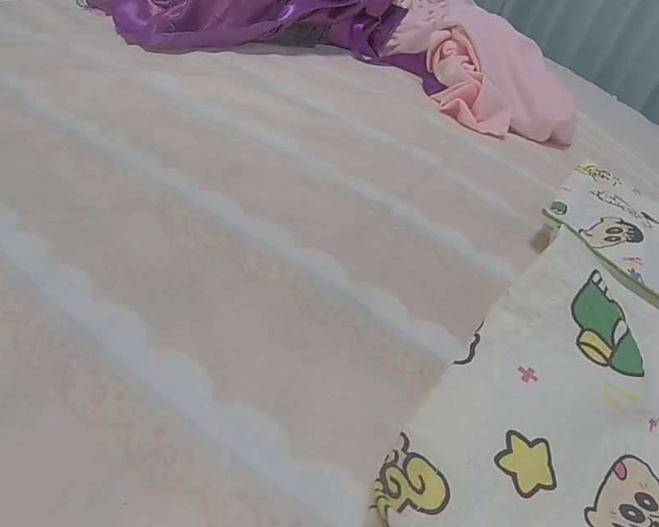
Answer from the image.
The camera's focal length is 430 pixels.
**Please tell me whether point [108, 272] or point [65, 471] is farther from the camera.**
point [108, 272]

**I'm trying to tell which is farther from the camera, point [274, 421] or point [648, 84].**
point [648, 84]

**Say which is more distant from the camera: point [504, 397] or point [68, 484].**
point [504, 397]

